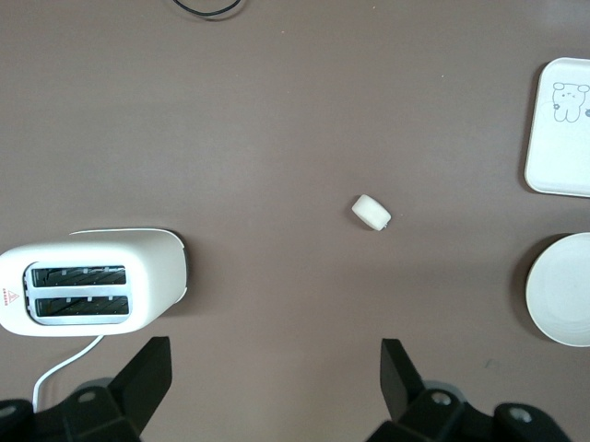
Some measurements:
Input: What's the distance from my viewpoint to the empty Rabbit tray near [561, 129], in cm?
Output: 59.7 cm.
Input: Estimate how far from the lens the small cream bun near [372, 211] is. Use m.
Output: 0.578 m.
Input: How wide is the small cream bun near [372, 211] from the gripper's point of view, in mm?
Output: 40 mm.
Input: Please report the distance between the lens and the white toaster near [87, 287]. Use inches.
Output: 18.6 in.
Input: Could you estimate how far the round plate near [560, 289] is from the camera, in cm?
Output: 61.9 cm.
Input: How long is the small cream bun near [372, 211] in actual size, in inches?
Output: 2.5 in.
